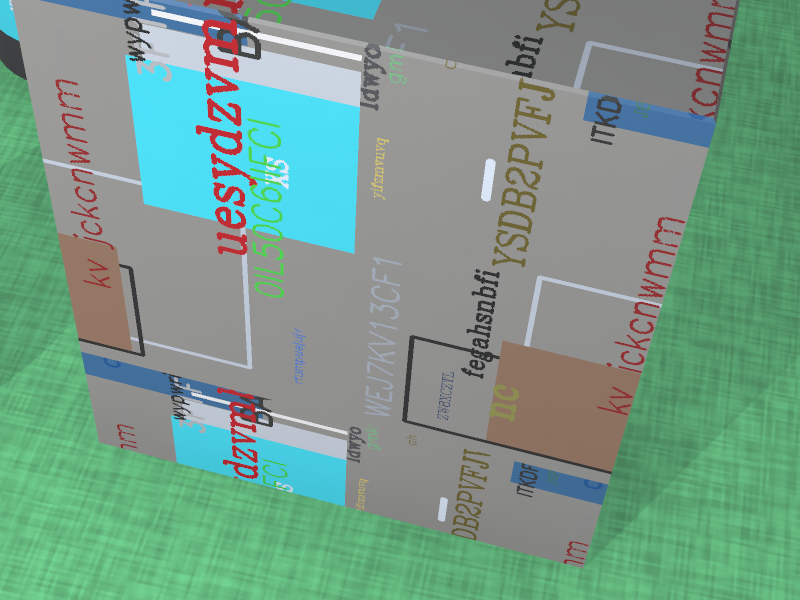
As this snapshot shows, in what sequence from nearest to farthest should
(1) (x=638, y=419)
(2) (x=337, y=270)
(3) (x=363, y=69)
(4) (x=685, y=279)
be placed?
1. (3) (x=363, y=69)
2. (2) (x=337, y=270)
3. (1) (x=638, y=419)
4. (4) (x=685, y=279)

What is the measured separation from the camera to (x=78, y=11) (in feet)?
1.099

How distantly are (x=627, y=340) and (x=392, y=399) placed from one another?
3.07 inches

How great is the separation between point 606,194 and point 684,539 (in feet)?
0.571

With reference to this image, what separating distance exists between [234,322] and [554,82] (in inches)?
5.31

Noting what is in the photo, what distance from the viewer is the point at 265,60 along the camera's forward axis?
1.086 feet

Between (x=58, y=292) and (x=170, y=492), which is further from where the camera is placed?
(x=58, y=292)

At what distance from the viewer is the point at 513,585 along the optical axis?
1.497ft

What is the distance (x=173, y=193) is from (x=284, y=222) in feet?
0.097

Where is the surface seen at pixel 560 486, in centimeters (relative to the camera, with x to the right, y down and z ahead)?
(4.7, 5.4, 42.9)

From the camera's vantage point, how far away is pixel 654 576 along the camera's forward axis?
18.14 inches

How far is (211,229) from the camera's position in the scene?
1.253 feet

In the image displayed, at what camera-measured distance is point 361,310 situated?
0.391m

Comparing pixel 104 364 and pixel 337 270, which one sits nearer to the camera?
pixel 337 270

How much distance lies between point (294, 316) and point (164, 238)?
41 mm

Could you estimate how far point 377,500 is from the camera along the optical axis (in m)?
0.462

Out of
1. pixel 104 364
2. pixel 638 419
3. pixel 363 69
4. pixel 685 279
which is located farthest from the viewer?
pixel 685 279

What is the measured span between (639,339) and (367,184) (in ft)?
0.261

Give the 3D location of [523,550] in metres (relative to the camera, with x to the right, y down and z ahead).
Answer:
(0.039, 0.079, 0.462)

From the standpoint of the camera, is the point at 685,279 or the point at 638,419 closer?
the point at 638,419

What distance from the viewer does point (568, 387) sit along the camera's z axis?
39.2cm

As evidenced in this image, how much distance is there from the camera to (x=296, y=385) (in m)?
0.426

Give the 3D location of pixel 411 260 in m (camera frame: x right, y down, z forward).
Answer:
(0.003, -0.010, 0.370)
